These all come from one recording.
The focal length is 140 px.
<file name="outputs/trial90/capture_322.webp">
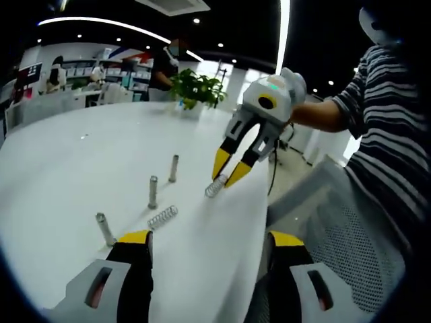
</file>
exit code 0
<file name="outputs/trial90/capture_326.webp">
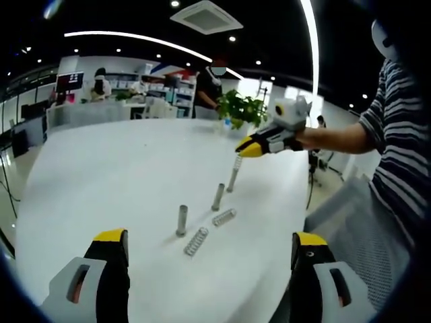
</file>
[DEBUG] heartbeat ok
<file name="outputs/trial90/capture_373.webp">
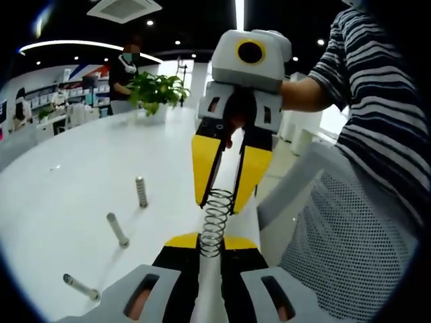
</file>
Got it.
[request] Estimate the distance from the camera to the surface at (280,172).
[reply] 2215 mm, roughly.
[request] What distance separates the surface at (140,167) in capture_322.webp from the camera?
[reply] The depth is 296 mm.
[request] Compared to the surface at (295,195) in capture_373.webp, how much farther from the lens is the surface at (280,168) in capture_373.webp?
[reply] Estimated 2099 mm.
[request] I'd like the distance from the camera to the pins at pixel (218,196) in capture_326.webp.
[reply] Roughly 265 mm.
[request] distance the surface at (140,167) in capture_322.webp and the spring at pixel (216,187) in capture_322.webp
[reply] roughly 193 mm
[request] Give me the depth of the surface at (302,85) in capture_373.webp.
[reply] I'd estimate 234 mm.
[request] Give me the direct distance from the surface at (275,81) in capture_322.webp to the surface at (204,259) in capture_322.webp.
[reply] Estimated: 254 mm.
